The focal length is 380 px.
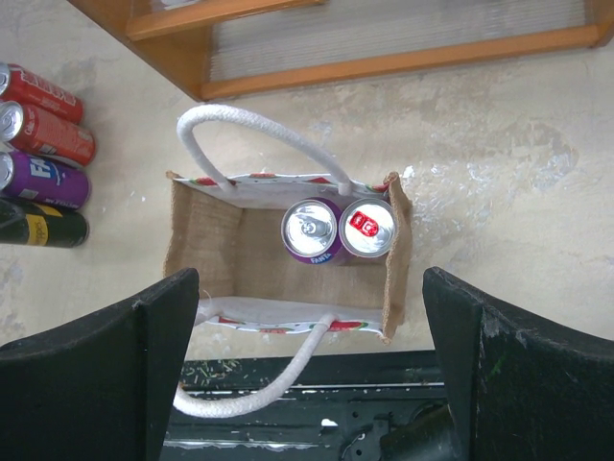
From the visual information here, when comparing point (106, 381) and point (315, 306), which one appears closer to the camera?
point (106, 381)

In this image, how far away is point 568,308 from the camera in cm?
38.8

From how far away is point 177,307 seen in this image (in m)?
0.127

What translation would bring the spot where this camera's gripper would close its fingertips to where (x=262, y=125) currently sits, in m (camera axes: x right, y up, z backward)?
(-0.030, 0.083, -0.080)

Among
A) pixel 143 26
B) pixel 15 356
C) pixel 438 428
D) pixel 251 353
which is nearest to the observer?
pixel 15 356

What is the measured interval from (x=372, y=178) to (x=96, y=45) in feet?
1.676

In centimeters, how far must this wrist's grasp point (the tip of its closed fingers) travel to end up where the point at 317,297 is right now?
31.5

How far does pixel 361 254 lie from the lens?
31.7cm

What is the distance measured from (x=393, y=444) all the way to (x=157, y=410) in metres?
0.249

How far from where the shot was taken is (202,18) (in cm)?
35.9

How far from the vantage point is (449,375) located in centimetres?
12.2

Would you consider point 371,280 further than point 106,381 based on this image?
Yes

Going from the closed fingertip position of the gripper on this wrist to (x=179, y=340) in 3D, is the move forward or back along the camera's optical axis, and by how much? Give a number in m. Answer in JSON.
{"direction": "back", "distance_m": 0.022}

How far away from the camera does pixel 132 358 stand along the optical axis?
0.095 m

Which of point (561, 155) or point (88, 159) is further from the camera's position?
point (88, 159)

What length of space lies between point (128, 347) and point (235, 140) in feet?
1.494

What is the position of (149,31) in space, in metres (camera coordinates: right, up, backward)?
(-0.165, 0.205, -0.374)

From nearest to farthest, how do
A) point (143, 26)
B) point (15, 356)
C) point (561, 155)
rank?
1. point (15, 356)
2. point (143, 26)
3. point (561, 155)

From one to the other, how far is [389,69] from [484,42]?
0.352 ft

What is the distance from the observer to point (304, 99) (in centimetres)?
49.5

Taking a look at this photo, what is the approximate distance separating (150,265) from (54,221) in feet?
0.462

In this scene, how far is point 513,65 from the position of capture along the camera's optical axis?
42.7 centimetres

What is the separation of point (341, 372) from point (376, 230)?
213 millimetres

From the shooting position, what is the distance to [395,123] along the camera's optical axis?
45.8 cm

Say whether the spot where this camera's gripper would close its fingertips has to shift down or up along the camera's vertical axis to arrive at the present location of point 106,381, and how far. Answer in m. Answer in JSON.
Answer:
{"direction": "down", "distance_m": 0.017}

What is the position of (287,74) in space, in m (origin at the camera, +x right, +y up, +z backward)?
(-0.034, 0.207, -0.484)

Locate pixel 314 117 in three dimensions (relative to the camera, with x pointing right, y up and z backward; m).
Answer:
(0.001, 0.153, -0.488)
